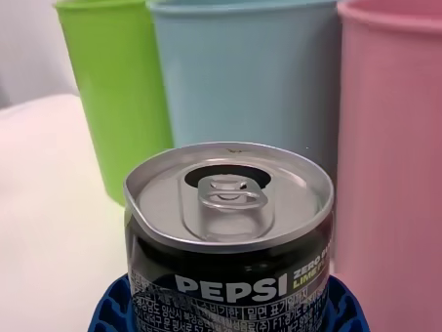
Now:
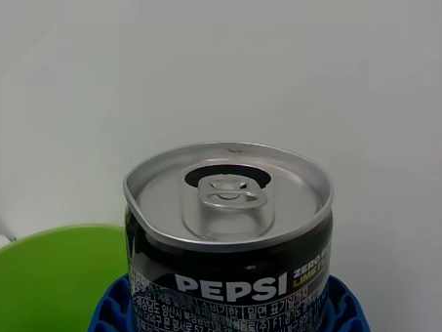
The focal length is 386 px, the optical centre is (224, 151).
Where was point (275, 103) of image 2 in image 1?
out of view
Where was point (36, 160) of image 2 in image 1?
out of view
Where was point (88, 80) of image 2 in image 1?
out of view
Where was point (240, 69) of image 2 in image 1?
out of view
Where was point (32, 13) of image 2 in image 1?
out of view
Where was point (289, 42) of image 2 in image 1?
out of view
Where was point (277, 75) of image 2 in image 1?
out of view
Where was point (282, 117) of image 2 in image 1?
out of view
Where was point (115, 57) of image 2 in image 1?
out of view
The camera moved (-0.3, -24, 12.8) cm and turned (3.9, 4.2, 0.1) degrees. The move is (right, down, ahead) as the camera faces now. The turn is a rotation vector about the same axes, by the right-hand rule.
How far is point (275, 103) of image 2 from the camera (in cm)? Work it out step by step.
Match in image 1: out of view, so can't triangulate
Estimated depth ≈ 21.4 cm
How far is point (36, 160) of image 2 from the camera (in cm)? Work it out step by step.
Match in image 1: out of view, so can't triangulate
Estimated depth ≈ 48.8 cm
